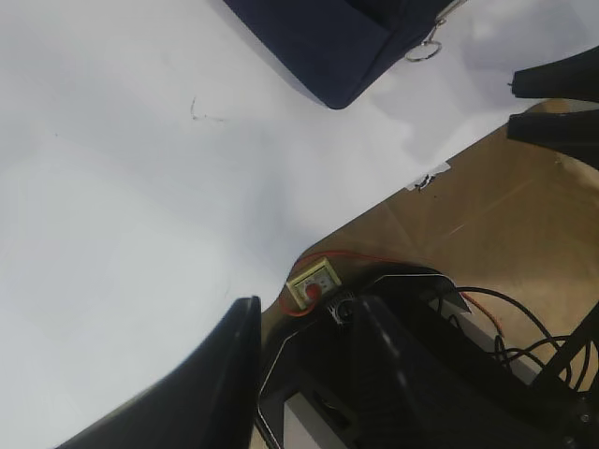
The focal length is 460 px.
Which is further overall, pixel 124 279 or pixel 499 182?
pixel 499 182

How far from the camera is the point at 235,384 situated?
82mm

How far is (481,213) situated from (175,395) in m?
1.309

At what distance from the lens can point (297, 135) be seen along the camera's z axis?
414 mm

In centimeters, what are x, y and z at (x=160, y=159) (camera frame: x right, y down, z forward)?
(-11.9, -4.3, 39.4)

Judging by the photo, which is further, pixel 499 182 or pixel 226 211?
pixel 499 182

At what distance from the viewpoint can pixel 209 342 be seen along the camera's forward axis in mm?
92

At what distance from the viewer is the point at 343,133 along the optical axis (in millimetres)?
421

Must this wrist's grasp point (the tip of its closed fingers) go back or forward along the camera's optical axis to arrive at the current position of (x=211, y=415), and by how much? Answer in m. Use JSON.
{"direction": "back", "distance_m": 0.052}

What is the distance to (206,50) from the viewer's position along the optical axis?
0.410 m

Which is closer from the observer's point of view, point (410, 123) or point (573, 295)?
point (410, 123)

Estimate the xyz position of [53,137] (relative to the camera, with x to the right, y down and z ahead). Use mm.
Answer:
(-203, -59, 383)

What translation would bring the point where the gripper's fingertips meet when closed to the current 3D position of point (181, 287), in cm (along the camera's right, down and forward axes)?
(-10.2, 3.0, 26.5)

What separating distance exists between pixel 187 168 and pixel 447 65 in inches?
10.43

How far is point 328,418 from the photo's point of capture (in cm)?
84.5

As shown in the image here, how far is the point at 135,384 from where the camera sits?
0.372 m

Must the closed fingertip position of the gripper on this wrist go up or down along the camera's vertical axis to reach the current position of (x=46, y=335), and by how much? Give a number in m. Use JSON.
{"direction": "down", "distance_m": 0.064}

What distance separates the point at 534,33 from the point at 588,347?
0.373 metres

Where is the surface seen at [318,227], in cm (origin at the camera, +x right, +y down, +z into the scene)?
(1.7, 1.6, 40.8)

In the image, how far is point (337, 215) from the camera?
0.412m

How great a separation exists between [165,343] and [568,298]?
1239mm

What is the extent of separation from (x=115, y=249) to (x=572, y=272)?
1290 millimetres

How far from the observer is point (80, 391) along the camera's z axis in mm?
364

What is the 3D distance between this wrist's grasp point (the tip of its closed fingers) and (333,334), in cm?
89.9

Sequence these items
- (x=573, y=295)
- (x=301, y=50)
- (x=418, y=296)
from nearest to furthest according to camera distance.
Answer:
(x=301, y=50)
(x=418, y=296)
(x=573, y=295)

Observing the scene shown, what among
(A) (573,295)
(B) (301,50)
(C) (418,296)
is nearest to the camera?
(B) (301,50)

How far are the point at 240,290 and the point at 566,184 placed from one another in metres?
1.251
